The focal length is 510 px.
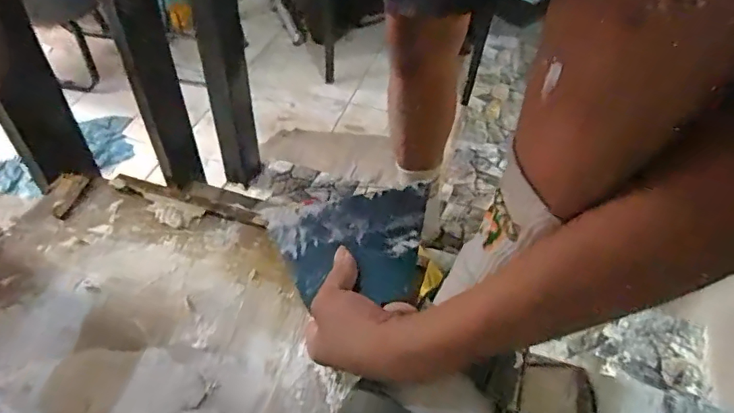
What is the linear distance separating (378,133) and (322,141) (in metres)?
0.176

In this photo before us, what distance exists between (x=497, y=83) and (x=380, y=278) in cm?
126.5

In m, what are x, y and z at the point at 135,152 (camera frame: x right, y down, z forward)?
(-0.675, -0.158, 1.478)

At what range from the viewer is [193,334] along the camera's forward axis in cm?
42.5

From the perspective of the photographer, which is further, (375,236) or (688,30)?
(375,236)

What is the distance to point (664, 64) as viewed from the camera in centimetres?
32.9

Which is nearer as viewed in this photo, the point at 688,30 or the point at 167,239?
the point at 688,30

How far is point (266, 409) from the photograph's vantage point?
38.4 centimetres

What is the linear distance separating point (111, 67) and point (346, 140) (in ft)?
2.679

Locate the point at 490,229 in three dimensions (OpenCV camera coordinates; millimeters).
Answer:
(82, 15, 337)

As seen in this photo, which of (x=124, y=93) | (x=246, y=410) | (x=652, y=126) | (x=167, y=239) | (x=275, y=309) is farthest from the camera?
(x=124, y=93)

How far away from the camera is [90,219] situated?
508mm

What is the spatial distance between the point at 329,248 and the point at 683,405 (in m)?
0.317

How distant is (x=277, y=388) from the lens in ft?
1.301

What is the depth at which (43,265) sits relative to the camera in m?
0.465

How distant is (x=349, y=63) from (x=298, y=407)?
1.554 metres

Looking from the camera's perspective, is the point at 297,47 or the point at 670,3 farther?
the point at 297,47

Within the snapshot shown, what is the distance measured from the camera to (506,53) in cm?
163.8

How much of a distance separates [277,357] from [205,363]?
0.057 metres

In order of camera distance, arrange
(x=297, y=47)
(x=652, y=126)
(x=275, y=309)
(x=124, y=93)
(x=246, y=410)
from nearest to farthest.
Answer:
(x=652, y=126)
(x=246, y=410)
(x=275, y=309)
(x=124, y=93)
(x=297, y=47)

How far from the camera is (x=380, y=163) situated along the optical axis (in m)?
1.486

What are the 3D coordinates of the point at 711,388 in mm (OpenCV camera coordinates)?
(470, 248, 690)

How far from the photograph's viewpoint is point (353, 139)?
1.571 metres
